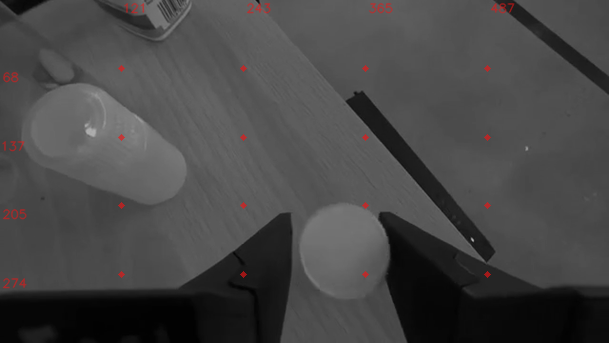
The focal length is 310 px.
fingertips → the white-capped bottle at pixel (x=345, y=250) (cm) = 2.5
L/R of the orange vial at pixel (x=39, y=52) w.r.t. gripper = left
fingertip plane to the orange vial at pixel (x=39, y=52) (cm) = 7.2
